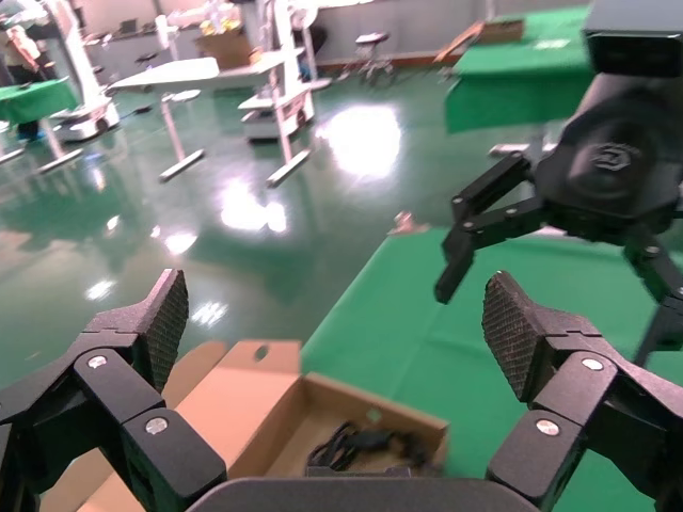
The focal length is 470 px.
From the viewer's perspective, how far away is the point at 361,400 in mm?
529

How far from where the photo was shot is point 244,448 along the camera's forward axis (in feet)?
1.616

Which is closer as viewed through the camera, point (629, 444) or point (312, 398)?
point (629, 444)

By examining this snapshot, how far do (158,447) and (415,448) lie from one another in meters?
0.463

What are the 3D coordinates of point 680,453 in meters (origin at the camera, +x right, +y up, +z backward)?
(0.067, -0.039, -0.096)

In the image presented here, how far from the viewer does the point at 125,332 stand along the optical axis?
117mm

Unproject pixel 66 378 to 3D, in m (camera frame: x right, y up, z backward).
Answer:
(-0.063, -0.028, -0.101)

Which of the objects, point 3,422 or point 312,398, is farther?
point 312,398

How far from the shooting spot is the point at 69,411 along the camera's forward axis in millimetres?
94

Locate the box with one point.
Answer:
(387,411)

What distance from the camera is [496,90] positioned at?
2069 millimetres

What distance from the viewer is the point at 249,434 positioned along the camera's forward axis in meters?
0.514

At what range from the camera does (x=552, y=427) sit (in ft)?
0.292

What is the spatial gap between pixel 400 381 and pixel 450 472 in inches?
5.36

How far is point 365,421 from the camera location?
0.540m

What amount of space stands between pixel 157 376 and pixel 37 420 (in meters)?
0.035

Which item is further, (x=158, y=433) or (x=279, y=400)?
(x=279, y=400)

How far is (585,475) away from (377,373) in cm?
25.3
